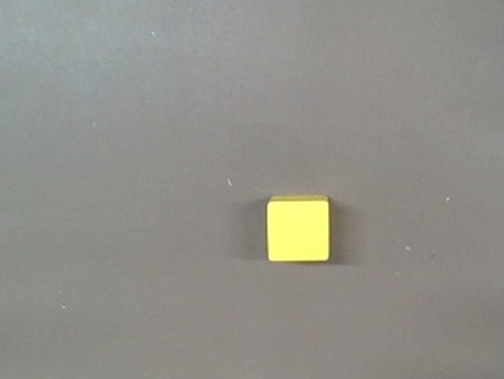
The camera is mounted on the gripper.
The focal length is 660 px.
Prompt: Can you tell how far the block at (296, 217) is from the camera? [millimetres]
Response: About 529 millimetres from the camera.

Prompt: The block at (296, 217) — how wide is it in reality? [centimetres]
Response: About 4.9 centimetres, judging by the image.

